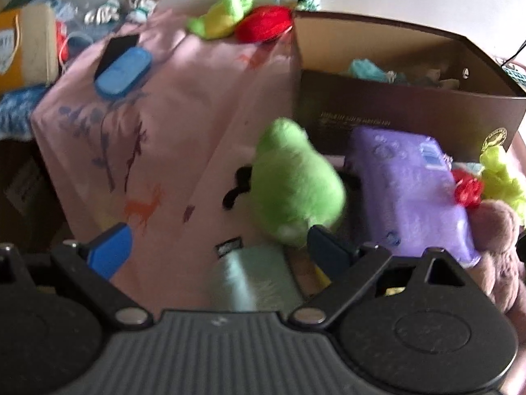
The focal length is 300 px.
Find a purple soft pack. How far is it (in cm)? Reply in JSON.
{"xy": [412, 213], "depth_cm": 19.7}
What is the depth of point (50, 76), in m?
0.581
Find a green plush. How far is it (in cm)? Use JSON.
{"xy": [297, 189], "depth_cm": 22.0}
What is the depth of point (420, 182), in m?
0.218
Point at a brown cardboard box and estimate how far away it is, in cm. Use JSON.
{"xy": [475, 115], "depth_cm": 25.2}
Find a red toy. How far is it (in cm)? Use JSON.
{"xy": [265, 23], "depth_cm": 59.0}
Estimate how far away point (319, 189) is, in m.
0.219
